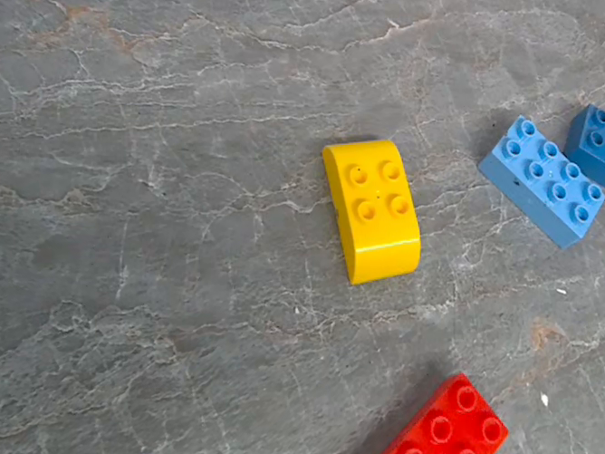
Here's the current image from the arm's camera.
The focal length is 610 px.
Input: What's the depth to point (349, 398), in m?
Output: Estimated at 0.267 meters.
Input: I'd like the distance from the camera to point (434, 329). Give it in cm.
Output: 28.2 centimeters or so.
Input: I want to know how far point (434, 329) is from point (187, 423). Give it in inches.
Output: Estimated: 4.2 inches.
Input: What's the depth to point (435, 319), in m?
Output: Roughly 0.283 meters from the viewpoint.
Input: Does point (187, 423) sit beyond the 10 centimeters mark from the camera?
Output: yes
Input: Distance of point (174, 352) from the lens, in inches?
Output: Roughly 10.3 inches.
